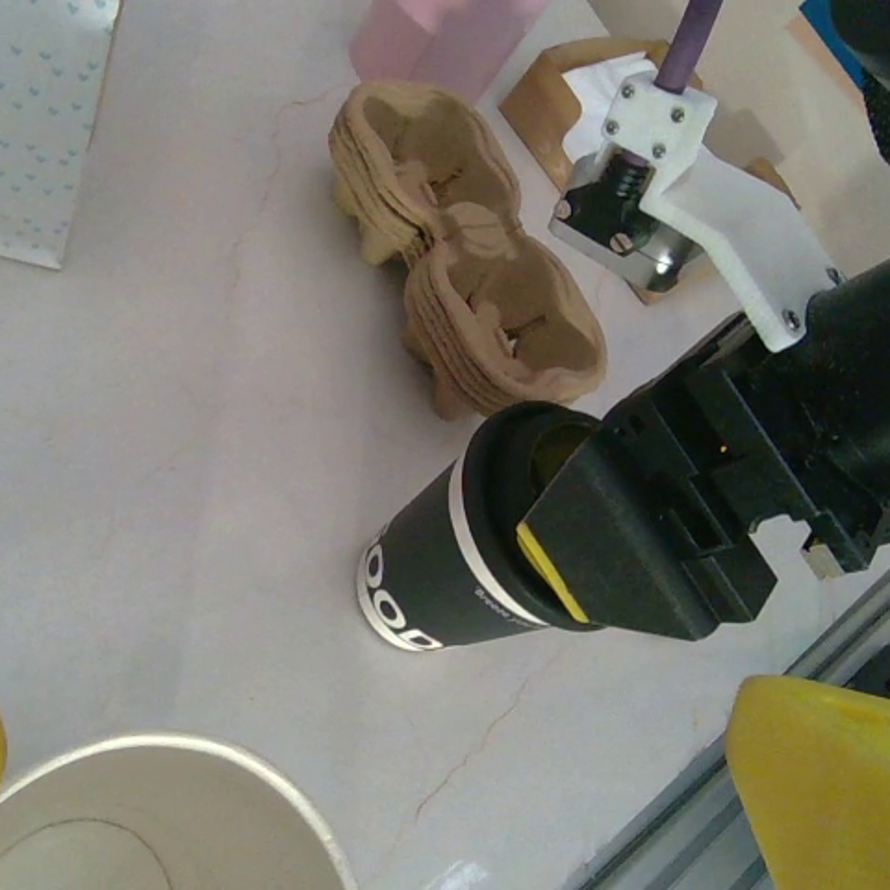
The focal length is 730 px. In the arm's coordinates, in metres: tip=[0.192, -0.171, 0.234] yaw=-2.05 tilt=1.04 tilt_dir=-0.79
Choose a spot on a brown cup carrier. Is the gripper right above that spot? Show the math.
Brown cup carrier: at (471, 279)
Going straight down, the gripper lands at: (100, 804)
Offset right in the image ≈ 0.155 m
Offset up in the image ≈ 0.268 m
Image right, in the arm's axes = (cos(yaw), sin(yaw)) = (cos(-2.05), sin(-2.05)) = (-0.461, -0.887)
Image up, in the arm's axes = (-sin(yaw), cos(yaw)) = (0.887, -0.461)
Move = offset right * image right + offset up * image up = 0.155 * (-0.461, -0.887) + 0.268 * (0.887, -0.461) = (0.166, -0.261) m
Target = tip + move = (0.192, -0.171) + (0.166, -0.261) = (0.358, -0.432) m
Distance to move = sqrt(0.166^2 + (-0.261)^2) = 0.309 m
Lined up (within 0.02 m)? 0.309 >= 0.02, so no
